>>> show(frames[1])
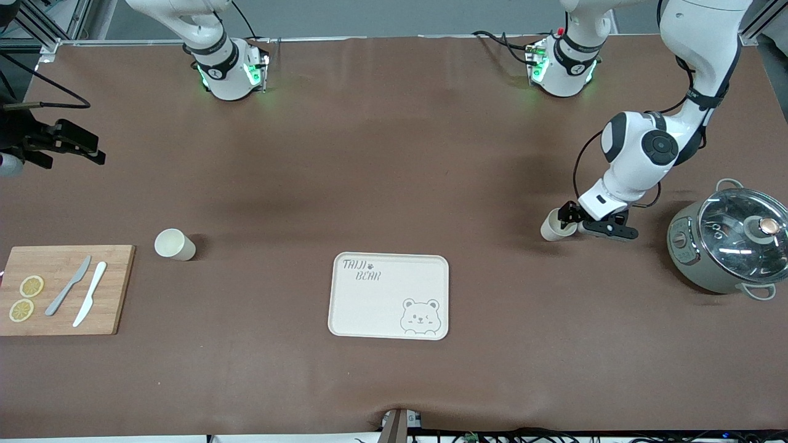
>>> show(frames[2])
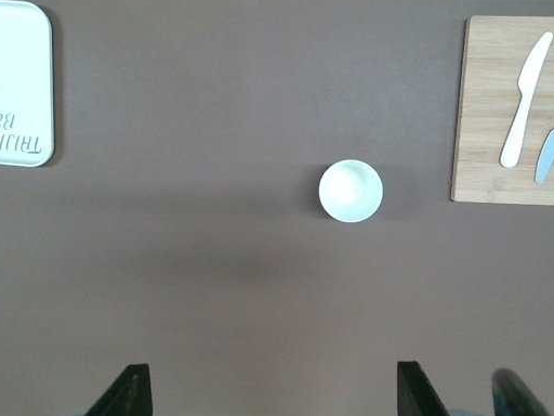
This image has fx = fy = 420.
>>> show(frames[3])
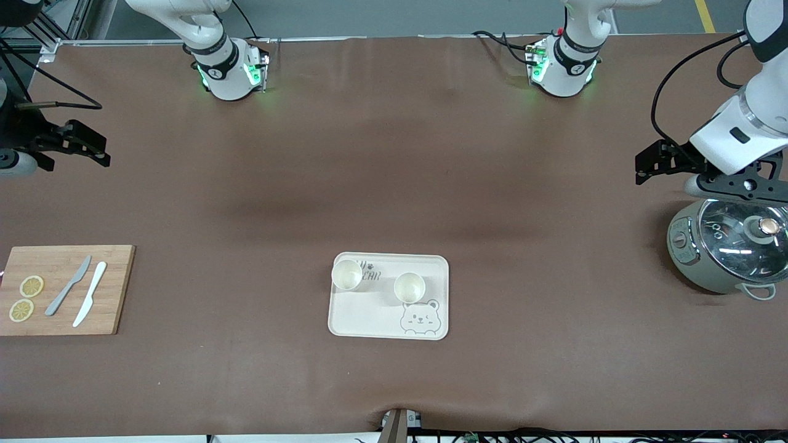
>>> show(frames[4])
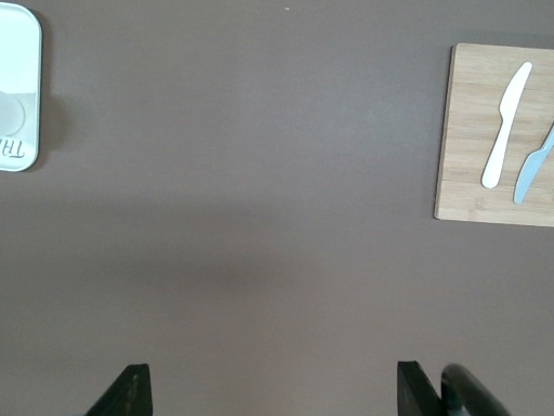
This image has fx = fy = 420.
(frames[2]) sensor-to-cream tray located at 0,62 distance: 60.5 cm.
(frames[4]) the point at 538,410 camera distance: 61.8 cm.
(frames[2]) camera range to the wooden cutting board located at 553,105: 52.5 cm.
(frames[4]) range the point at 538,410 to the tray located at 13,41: 93.4 cm.
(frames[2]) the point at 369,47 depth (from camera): 55.2 cm.
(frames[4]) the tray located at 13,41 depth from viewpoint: 58.5 cm.
